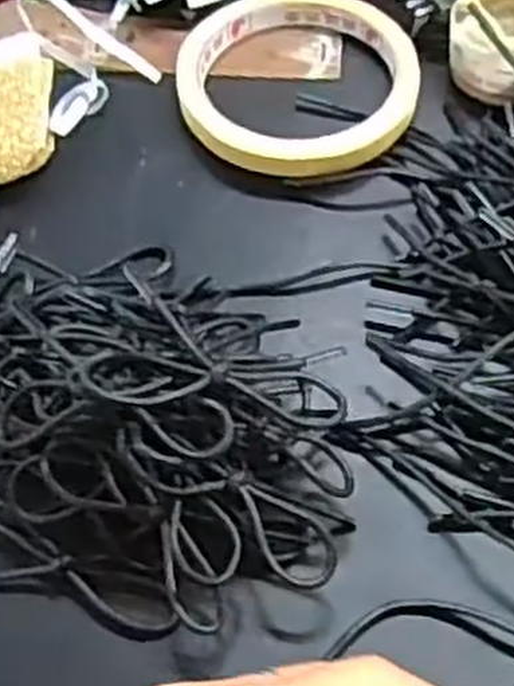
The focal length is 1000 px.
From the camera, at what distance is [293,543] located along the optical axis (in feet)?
1.031

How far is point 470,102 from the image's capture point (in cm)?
40.4

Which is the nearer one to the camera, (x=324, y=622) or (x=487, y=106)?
(x=324, y=622)

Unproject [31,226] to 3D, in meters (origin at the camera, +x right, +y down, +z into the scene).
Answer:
(-0.082, -0.042, 0.381)

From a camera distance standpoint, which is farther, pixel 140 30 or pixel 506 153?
pixel 140 30

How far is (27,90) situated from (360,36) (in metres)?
0.135

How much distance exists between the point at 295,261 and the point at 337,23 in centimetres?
11.5

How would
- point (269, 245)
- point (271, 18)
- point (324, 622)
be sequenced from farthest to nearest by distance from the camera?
point (271, 18) > point (269, 245) > point (324, 622)

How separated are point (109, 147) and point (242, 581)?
18.4 centimetres

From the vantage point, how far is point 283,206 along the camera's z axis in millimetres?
387

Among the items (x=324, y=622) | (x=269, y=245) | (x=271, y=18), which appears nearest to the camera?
(x=324, y=622)

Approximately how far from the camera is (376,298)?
1.176ft

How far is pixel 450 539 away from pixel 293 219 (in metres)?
0.137

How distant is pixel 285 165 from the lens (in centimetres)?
38.5

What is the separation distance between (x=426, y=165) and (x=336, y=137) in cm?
3.6

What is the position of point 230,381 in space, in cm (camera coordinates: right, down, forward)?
(-0.7, 1.1, 28.9)

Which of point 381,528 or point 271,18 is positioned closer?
point 381,528

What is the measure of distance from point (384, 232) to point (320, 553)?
0.420 ft

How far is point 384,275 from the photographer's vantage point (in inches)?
14.31

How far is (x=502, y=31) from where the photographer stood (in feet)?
1.264

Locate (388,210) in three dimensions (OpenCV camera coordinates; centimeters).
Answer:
(5.0, -5.0, 38.1)

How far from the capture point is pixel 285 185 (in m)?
0.386

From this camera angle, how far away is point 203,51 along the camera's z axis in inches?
16.24
